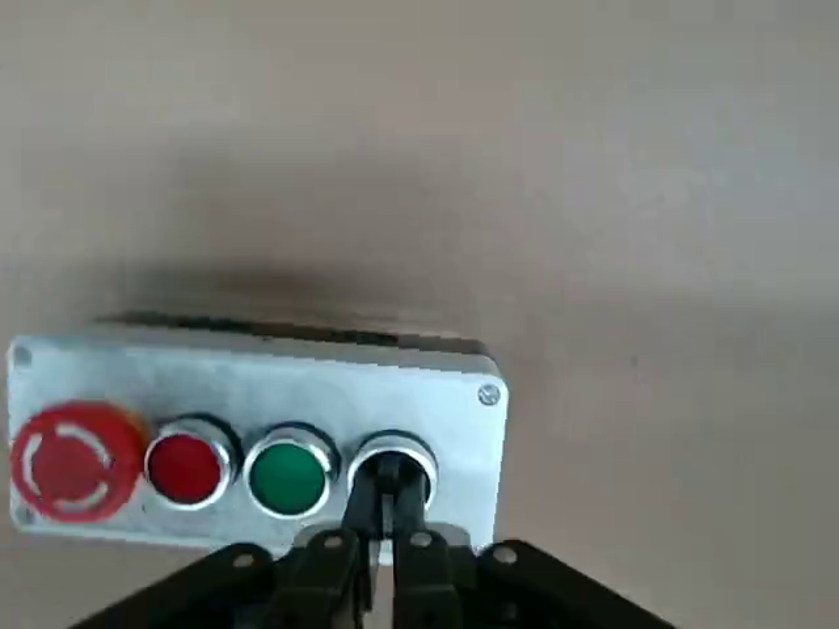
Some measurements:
After rotating the image 360 degrees, does the large red button at (76, 455) appear to the left of the green button at (286, 478)?
yes
Wedging a spacer between the large red button at (76, 455) and the green button at (286, 478), should it be placed just right or left of the large red button at (76, 455) in the image?
right
